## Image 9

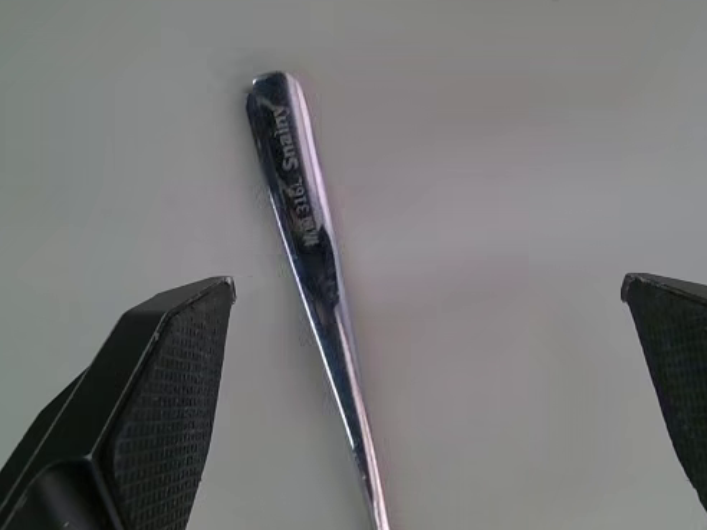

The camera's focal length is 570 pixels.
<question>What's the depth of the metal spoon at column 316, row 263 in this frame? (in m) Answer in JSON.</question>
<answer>{"result_m": 0.129}</answer>
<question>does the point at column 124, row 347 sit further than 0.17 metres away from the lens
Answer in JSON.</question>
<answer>{"result": false}</answer>
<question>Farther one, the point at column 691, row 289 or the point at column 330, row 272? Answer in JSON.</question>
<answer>{"result": "point at column 330, row 272"}</answer>
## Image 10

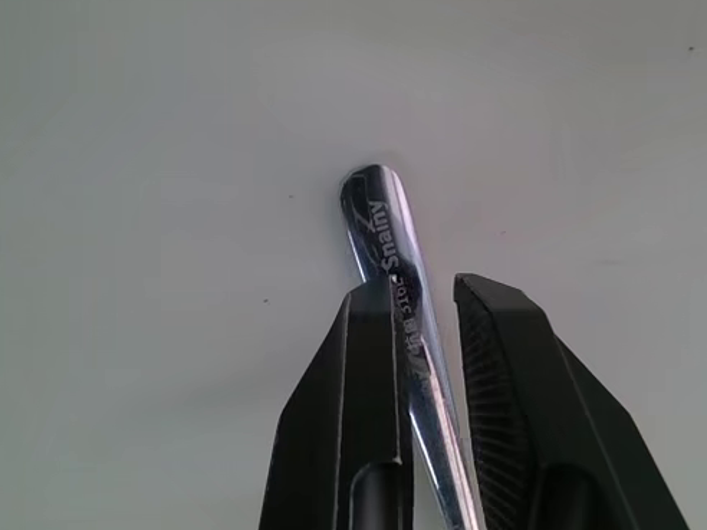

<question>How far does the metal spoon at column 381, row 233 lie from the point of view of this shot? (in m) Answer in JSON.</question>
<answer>{"result_m": 0.114}</answer>
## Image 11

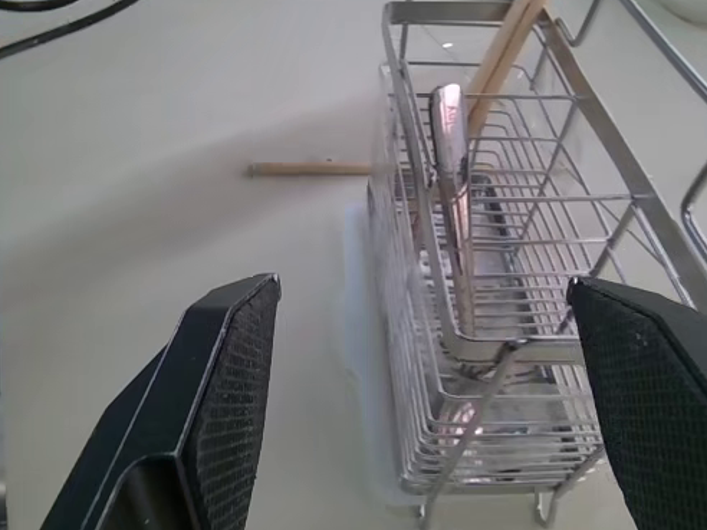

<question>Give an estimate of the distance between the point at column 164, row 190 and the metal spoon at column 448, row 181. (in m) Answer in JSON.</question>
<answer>{"result_m": 0.216}</answer>
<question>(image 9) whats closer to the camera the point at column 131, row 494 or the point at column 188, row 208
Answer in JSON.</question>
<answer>{"result": "point at column 131, row 494"}</answer>
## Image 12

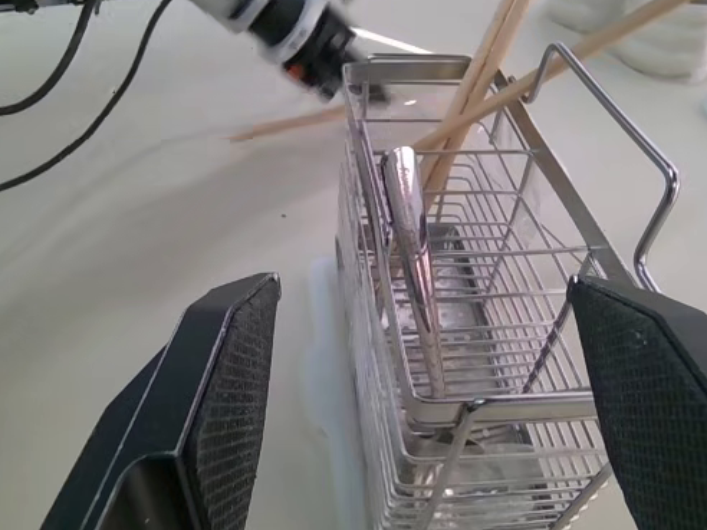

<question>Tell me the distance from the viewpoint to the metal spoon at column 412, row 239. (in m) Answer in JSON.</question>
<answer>{"result_m": 0.197}</answer>
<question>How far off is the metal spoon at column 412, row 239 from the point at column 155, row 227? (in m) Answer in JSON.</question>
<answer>{"result_m": 0.251}</answer>
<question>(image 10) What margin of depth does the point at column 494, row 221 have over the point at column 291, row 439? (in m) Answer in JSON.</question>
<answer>{"result_m": 0.054}</answer>
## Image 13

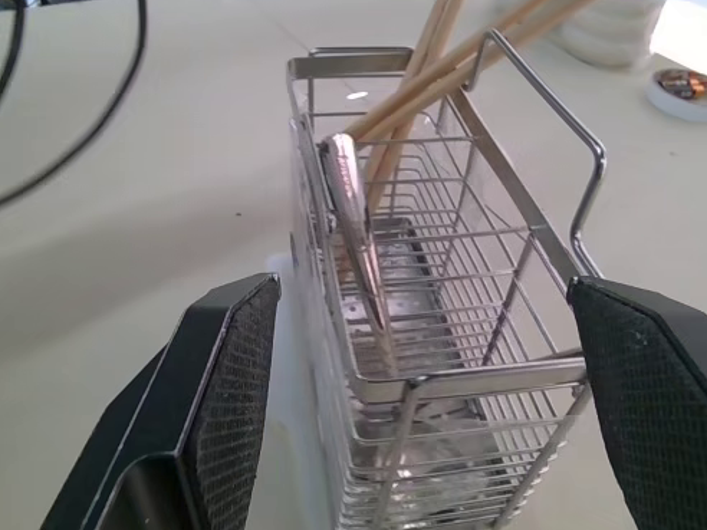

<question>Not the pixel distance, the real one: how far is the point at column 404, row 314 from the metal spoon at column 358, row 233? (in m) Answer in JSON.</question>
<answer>{"result_m": 0.142}</answer>
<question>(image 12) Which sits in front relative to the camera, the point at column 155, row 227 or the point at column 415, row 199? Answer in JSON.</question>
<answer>{"result": "point at column 415, row 199"}</answer>
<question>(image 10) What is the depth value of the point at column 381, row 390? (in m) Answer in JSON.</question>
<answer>{"result_m": 0.067}</answer>
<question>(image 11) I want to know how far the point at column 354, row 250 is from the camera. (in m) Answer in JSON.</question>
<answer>{"result_m": 0.354}</answer>
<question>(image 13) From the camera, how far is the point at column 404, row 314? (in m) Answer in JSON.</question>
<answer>{"result_m": 0.342}</answer>
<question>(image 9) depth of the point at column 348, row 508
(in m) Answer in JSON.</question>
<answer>{"result_m": 0.145}</answer>
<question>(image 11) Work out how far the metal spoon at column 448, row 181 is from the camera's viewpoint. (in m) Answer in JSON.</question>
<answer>{"result_m": 0.239}</answer>
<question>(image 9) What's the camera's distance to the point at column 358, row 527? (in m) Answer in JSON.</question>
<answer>{"result_m": 0.148}</answer>
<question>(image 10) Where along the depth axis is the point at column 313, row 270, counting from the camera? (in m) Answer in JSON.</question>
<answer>{"result_m": 0.113}</answer>
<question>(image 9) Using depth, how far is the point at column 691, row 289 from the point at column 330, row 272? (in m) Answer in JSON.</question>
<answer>{"result_m": 0.072}</answer>
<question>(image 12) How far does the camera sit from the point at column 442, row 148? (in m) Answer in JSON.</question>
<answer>{"result_m": 0.303}</answer>
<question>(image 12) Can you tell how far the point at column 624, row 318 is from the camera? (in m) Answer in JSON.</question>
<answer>{"result_m": 0.083}</answer>
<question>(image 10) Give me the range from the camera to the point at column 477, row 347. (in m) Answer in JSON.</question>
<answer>{"result_m": 0.082}</answer>
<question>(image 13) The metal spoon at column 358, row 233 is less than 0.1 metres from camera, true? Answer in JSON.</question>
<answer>{"result": false}</answer>
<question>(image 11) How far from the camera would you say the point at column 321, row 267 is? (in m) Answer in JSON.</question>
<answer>{"result_m": 0.344}</answer>
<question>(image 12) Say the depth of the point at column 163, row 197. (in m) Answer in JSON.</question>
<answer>{"result_m": 0.414}</answer>
